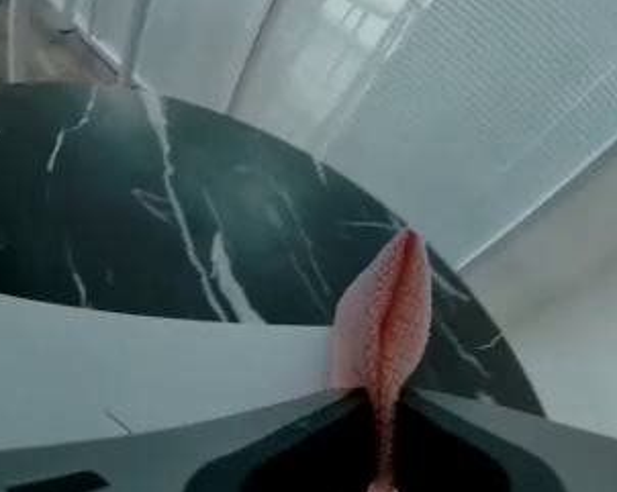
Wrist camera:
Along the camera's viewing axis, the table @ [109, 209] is 22.7 cm out.
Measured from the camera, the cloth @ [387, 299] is 10.3 cm away.
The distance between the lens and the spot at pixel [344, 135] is 98.8 cm.
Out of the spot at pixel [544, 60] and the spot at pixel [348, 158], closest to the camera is the spot at pixel [544, 60].
